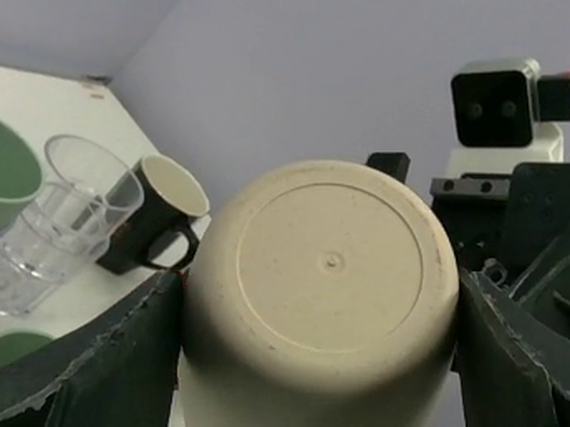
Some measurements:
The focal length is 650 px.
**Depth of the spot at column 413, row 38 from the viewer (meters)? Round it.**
0.87 meters

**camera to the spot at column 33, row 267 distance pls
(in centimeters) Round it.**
52 centimeters

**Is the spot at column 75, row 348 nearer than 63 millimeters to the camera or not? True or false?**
false

